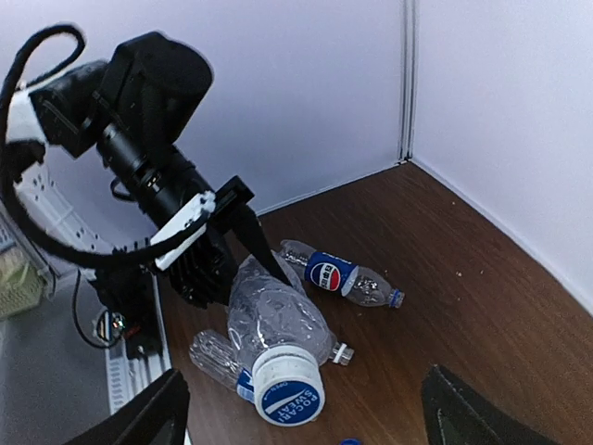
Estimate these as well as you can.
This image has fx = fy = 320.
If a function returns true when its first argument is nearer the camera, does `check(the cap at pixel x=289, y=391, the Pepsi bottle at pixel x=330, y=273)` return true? yes
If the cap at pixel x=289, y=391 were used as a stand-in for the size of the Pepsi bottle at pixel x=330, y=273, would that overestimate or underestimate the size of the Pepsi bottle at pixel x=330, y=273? underestimate
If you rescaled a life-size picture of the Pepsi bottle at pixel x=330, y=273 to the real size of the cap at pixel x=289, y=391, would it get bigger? no
